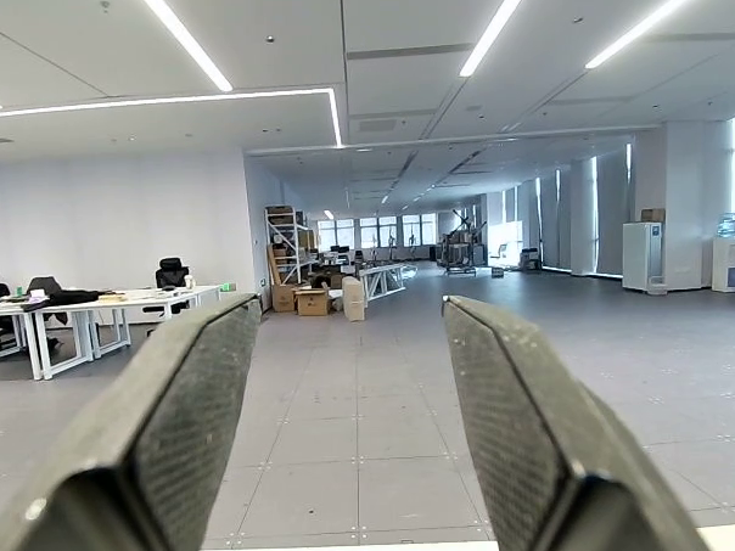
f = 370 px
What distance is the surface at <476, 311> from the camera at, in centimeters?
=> 8 cm
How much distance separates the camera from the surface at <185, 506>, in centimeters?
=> 6 cm
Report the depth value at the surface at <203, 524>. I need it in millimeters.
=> 66 mm
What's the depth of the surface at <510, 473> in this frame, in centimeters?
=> 6 cm
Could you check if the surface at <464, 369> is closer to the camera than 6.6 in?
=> Yes
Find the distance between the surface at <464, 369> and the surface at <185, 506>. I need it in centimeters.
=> 6 cm
